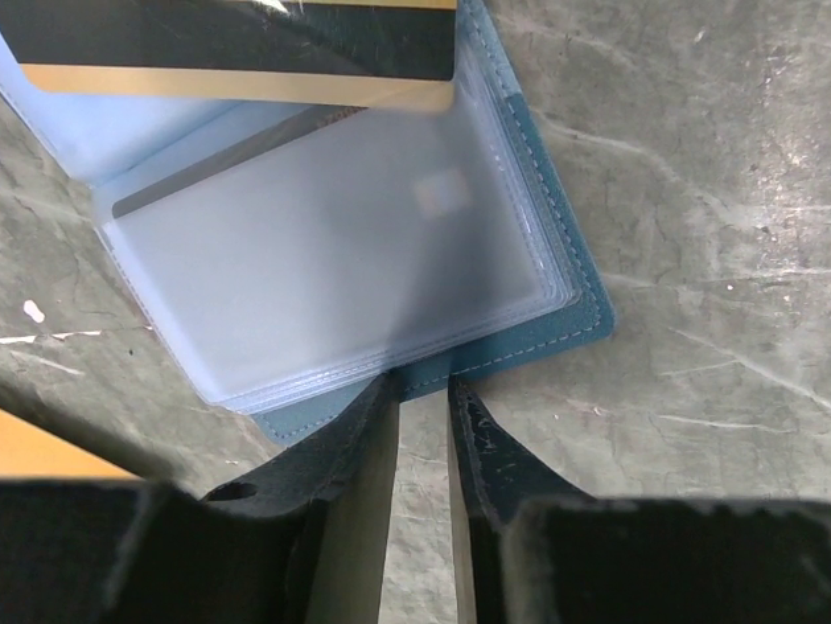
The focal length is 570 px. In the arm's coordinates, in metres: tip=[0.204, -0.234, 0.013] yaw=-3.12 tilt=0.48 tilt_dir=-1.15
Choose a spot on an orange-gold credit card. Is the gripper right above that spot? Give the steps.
Orange-gold credit card: pixel (360, 53)
Where the gripper would land: (423, 387)
Gap right in the picture: about -0.008 m
Gap up in the picture: about 0.079 m
Picture right, in the arm's axes = (cos(yaw), sin(yaw)) = (cos(-3.12), sin(-3.12)) = (-1.000, -0.022)
Picture up, in the arm's axes = (-sin(yaw), cos(yaw)) = (0.022, -1.000)
Move = gap right * picture right + gap up * picture up = -0.008 * (-1.000, -0.022) + 0.079 * (0.022, -1.000) = (0.010, -0.079) m
Target = tip + move = (0.204, -0.234) + (0.010, -0.079) = (0.214, -0.313) m
Length of the move = sqrt(0.010^2 + (-0.079)^2) = 0.080 m
Lined up (within 0.02 m)? 0.080 >= 0.02, so no
